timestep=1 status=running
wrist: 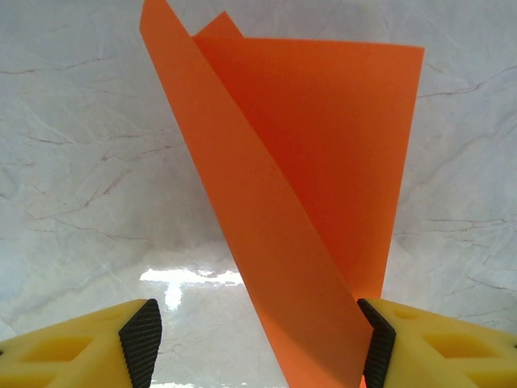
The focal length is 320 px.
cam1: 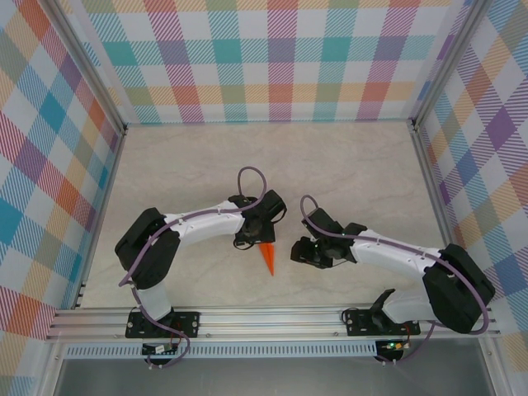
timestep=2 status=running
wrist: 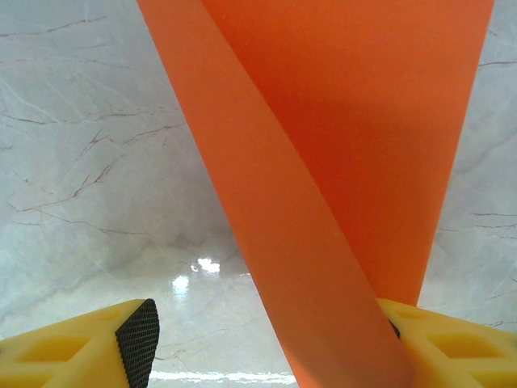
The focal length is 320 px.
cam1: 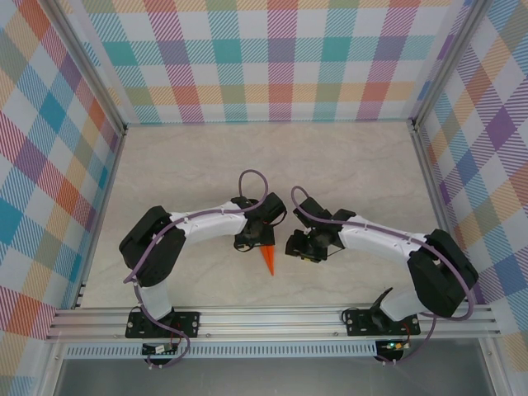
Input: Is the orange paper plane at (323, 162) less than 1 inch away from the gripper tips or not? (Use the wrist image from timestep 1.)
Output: no
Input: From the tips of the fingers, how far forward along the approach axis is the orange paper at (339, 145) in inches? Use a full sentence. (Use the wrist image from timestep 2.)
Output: Along the tool axis, the orange paper at (339, 145) sits beyond the tool tip by 1.1 inches.
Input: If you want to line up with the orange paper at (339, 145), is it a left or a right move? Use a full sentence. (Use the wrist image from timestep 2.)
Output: For alignment with the orange paper at (339, 145), the direction of travel is right.
